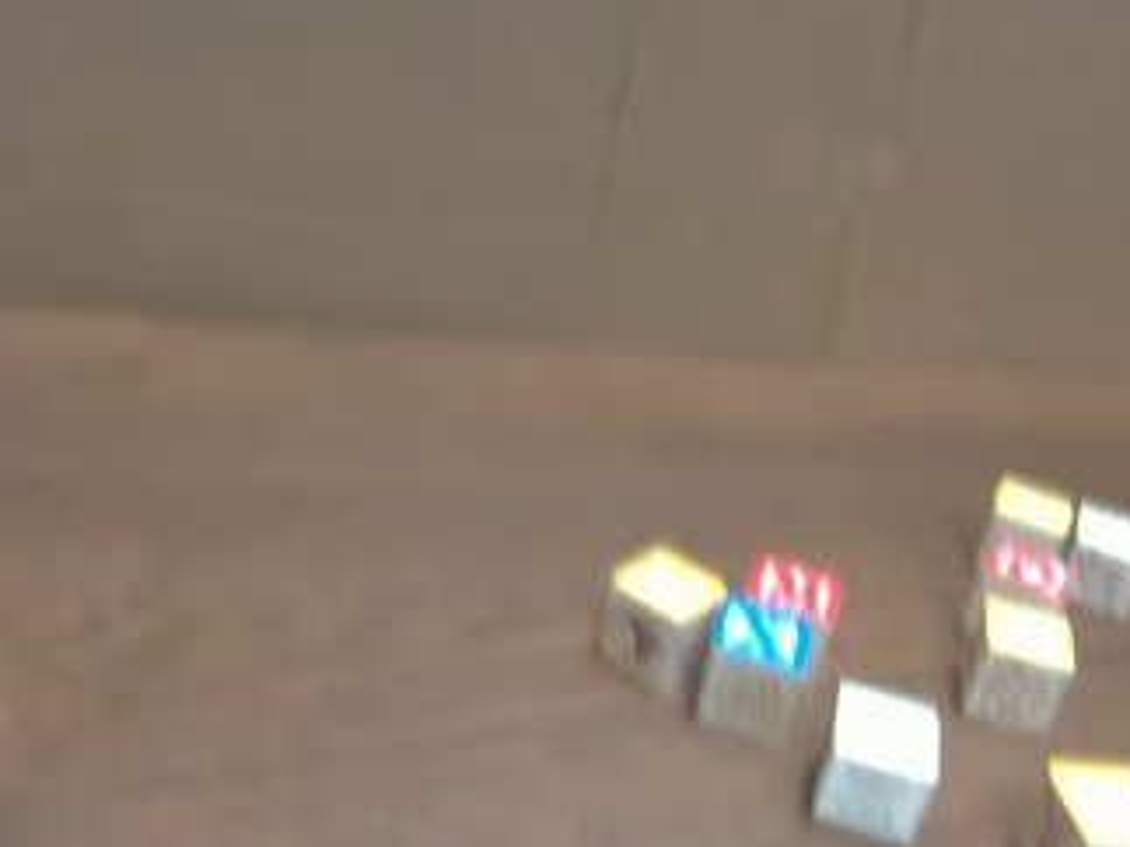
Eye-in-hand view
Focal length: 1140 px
(1) Can you confirm whether the sketch block @ (879, 771) is wider than 2 cm? Answer in JSON.
Solution: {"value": true}
(2) Determine if the yellow block @ (1103, 789) sits right or left of the sketch block @ (879, 771) in the picture. Answer in JSON.
Solution: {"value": "right"}
